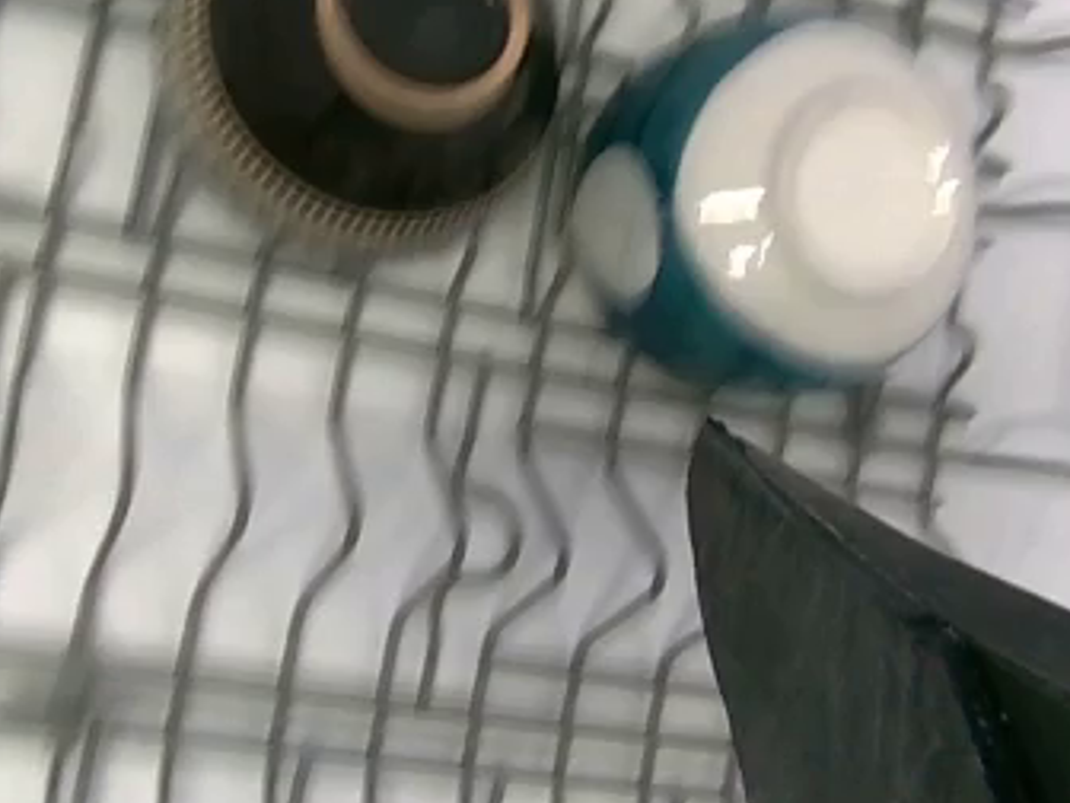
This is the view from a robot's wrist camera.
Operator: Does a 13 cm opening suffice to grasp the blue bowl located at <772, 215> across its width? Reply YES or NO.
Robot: YES
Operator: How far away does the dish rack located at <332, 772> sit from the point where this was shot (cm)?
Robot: 35.1 cm
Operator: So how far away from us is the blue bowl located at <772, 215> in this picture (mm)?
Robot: 324 mm
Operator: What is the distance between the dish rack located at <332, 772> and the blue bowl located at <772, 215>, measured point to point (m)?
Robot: 0.194 m
